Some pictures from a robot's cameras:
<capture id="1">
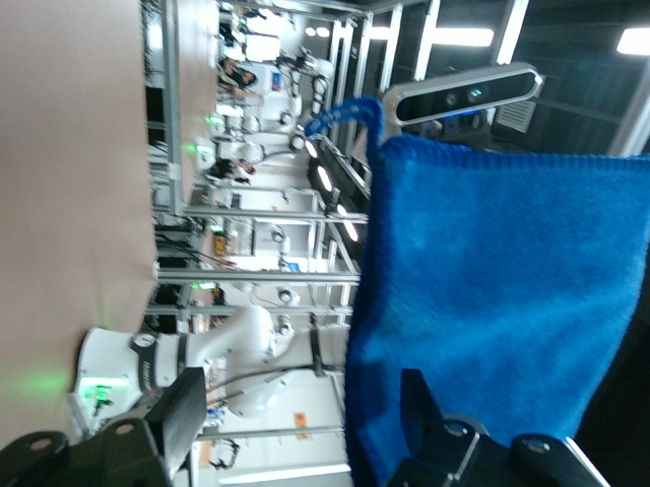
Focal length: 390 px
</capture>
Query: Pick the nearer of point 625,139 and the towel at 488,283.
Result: the towel at 488,283
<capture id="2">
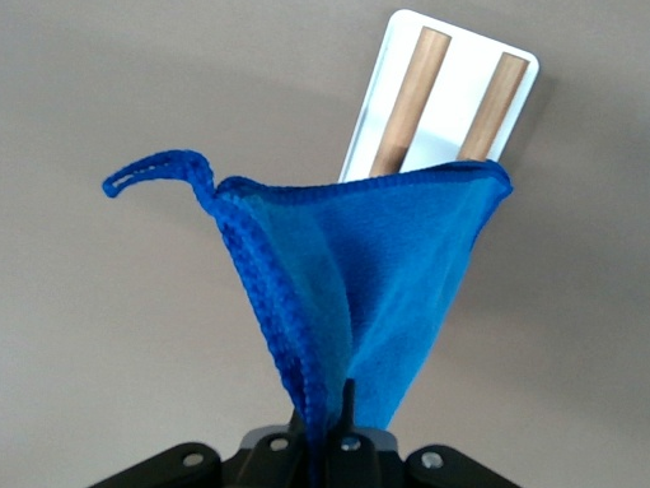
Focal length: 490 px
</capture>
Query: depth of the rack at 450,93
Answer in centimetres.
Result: 34.4 centimetres
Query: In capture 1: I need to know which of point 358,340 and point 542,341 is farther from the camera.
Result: point 542,341
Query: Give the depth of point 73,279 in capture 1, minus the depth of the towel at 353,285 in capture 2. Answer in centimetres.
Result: 53.3 centimetres
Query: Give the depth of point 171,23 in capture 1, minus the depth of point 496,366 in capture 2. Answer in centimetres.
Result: 124.4 centimetres
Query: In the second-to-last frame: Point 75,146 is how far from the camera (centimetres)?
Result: 74.2 centimetres
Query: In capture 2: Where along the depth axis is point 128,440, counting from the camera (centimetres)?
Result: 57.4 centimetres
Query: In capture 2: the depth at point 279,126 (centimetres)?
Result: 39.0 centimetres
